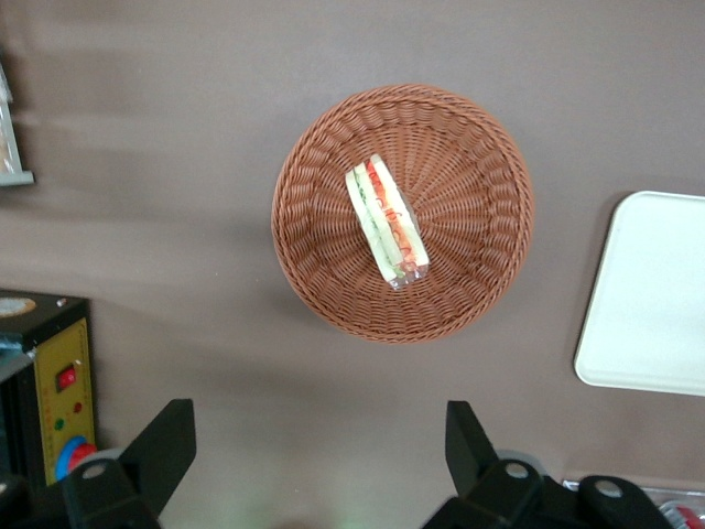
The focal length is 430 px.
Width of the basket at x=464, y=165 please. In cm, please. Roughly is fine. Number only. 29
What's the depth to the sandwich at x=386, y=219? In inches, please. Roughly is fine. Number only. 17
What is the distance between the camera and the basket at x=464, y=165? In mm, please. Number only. 503
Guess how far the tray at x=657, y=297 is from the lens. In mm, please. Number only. 558
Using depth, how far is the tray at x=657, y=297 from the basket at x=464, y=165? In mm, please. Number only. 316
